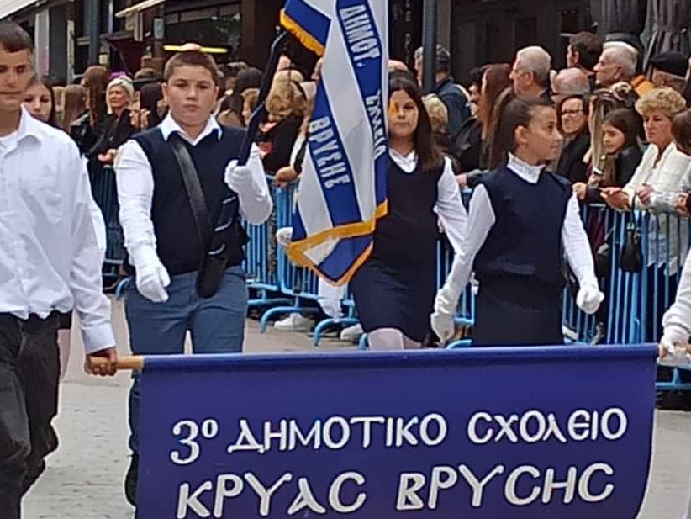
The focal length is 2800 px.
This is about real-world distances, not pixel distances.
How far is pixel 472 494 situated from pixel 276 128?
338 inches

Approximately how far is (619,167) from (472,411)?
6.15 meters

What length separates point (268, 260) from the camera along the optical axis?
2100cm

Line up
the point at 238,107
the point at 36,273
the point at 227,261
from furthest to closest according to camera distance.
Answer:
the point at 238,107 → the point at 227,261 → the point at 36,273

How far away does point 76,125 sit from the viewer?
74.5ft

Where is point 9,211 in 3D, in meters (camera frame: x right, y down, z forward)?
(-1.02, -0.15, 8.56)

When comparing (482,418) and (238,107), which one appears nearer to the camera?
(482,418)

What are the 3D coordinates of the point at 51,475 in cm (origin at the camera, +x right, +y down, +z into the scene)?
(-126, 93, 1205)

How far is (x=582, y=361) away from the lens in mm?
9090

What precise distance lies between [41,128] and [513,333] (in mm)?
2839

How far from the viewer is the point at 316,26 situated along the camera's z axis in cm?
1077

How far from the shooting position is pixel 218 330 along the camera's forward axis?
10.6 metres

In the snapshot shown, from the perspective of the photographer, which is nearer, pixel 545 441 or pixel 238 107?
pixel 545 441

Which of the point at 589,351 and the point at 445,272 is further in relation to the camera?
the point at 445,272

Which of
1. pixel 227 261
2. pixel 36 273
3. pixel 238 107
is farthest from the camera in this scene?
pixel 238 107

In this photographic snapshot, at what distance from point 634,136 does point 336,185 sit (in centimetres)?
447

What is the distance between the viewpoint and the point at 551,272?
11.0 m

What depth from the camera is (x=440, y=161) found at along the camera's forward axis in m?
11.6

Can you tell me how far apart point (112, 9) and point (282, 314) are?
21.5 meters

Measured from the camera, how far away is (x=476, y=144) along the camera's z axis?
16.8m

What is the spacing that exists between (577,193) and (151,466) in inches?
253

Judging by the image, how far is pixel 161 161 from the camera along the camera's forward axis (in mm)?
10480

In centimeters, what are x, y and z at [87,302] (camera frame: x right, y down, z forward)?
(-79, 13, 866)
